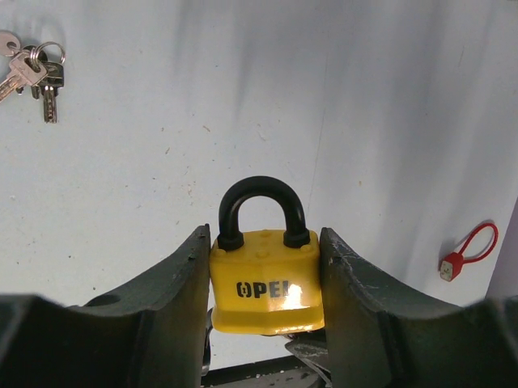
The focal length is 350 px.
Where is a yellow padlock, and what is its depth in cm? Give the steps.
Pixel: (262, 260)
Endpoints: (261, 176), (268, 335)
Span in the image = sqrt((268 - 261)^2 + (335 - 176)^2) = 159 px
Actual span: about 6.3 cm
Depth = focal length * actual span / span in the image = 350 * 6.3 / 159 = 13.9 cm
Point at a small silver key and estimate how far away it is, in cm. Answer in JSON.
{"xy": [24, 77], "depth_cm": 22.0}
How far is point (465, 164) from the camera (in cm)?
48.4
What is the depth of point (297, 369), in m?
0.42
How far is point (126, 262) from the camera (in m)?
0.29
